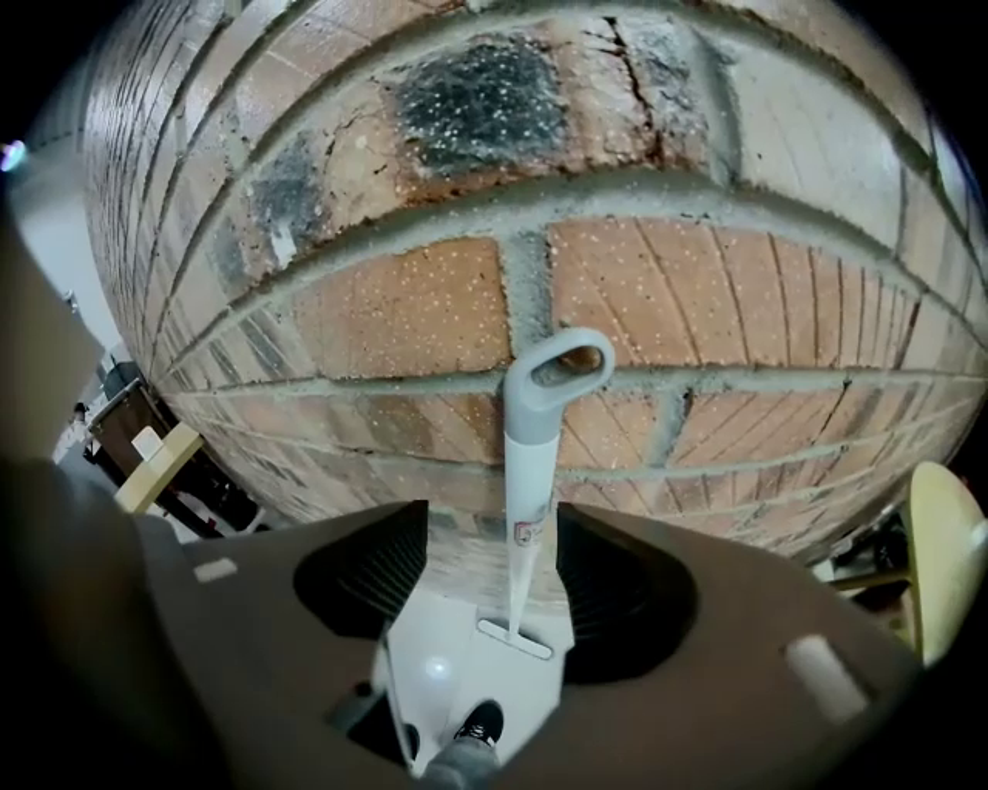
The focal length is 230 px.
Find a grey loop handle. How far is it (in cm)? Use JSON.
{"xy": [533, 408], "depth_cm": 7.0}
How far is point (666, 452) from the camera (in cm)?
9.7
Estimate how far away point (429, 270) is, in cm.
7.0
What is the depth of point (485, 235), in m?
0.061
